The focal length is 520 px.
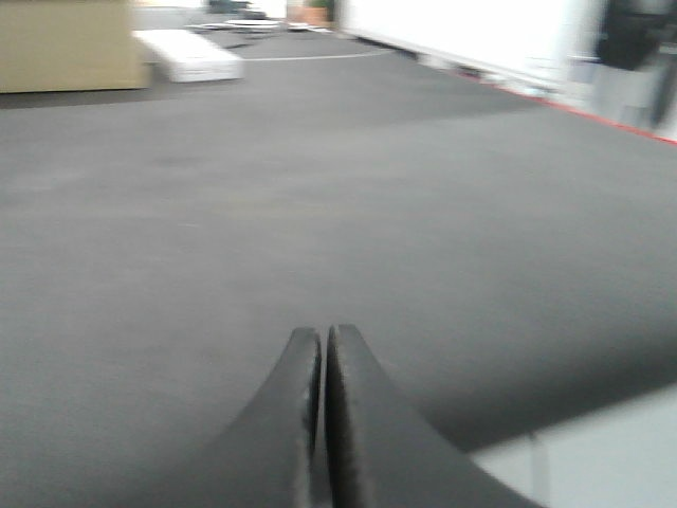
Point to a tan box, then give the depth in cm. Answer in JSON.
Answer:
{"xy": [63, 49], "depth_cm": 105.4}

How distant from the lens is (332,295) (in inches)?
16.72

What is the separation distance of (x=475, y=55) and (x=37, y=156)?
1.05m

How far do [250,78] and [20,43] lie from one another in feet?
1.57

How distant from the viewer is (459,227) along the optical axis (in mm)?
544

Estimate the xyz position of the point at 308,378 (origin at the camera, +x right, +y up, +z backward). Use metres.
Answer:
(-0.003, -0.026, -0.092)

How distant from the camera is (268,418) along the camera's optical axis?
79 mm

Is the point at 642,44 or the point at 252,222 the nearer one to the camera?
the point at 252,222

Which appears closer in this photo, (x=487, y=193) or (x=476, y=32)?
(x=487, y=193)

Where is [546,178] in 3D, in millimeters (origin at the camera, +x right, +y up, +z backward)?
(284, 67, -680)

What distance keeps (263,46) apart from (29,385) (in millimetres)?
1679

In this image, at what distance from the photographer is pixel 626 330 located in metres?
0.41

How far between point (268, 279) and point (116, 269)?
0.433 feet

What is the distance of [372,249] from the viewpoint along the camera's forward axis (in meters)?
0.50

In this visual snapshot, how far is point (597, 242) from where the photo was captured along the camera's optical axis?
52.4 cm

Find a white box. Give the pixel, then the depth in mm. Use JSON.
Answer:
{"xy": [191, 53], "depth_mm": 1298}

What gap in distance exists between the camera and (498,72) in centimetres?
126.8

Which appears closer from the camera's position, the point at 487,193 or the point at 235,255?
the point at 235,255

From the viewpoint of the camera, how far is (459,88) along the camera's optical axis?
3.920 ft
